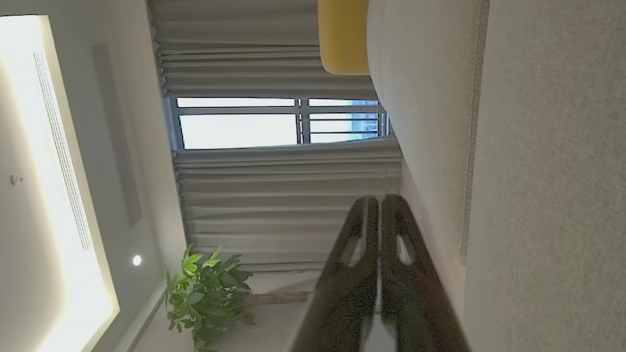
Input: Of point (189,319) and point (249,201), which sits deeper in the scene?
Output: point (249,201)
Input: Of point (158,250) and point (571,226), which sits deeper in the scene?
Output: point (158,250)
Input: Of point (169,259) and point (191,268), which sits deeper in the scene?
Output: point (169,259)
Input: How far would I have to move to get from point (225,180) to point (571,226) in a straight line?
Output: approximately 13.2 feet
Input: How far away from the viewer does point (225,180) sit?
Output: approximately 13.5 feet
